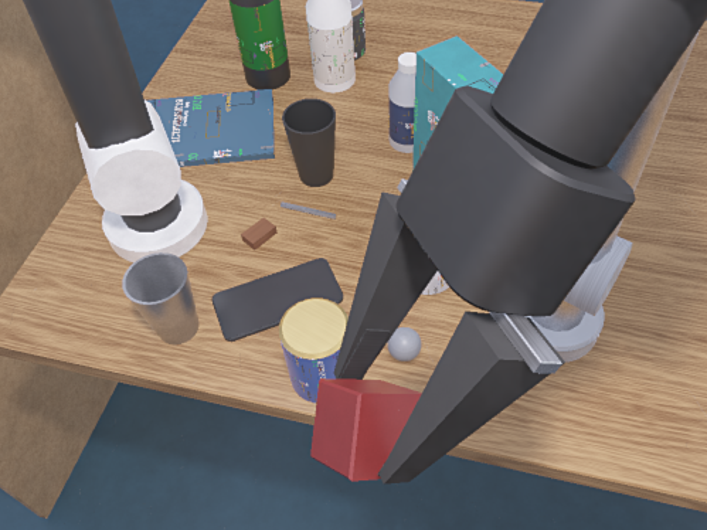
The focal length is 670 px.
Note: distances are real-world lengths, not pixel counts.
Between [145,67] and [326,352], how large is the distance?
2.34 meters

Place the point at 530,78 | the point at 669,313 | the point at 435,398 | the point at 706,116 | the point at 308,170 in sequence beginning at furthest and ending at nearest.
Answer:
1. the point at 706,116
2. the point at 308,170
3. the point at 669,313
4. the point at 435,398
5. the point at 530,78

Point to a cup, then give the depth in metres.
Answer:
(159, 285), 0.804 metres

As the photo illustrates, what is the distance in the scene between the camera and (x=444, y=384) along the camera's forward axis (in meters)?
0.27

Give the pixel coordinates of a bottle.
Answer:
(403, 104)

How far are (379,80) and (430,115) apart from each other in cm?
32.8

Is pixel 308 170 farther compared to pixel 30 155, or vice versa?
pixel 30 155

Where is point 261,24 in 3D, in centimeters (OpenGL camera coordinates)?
(-13.8, 36.0, -100.9)

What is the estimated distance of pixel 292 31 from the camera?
1201 millimetres

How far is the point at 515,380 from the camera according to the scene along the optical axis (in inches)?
10.25

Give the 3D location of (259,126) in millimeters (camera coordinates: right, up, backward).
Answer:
(-143, 212, -1033)

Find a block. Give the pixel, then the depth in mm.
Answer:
(258,233), 901 mm

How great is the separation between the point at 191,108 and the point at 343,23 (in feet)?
0.90

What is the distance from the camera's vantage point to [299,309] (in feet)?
2.32

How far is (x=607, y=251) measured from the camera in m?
0.66

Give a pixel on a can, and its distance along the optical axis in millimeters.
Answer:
[312,343], 682 millimeters

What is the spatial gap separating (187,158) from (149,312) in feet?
1.08

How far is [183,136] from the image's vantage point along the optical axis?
1.03 meters

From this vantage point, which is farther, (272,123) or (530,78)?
(272,123)

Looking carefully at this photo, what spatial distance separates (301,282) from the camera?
2.805ft

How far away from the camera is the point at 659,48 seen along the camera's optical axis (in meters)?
0.22
